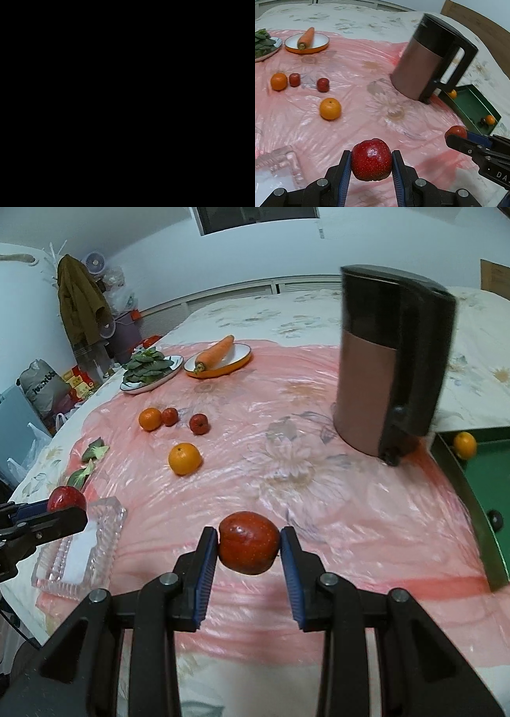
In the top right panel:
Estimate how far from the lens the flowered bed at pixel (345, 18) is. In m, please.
The camera sees the flowered bed at pixel (345, 18) at a depth of 0.821 m.
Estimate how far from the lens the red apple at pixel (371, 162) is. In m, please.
The camera sees the red apple at pixel (371, 162) at a depth of 0.094 m.
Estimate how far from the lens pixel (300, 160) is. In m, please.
The camera sees pixel (300, 160) at a depth of 0.198 m.
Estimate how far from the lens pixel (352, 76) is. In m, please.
The camera sees pixel (352, 76) at a depth of 0.388 m.
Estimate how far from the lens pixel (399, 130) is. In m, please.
The camera sees pixel (399, 130) at a depth of 0.304 m.
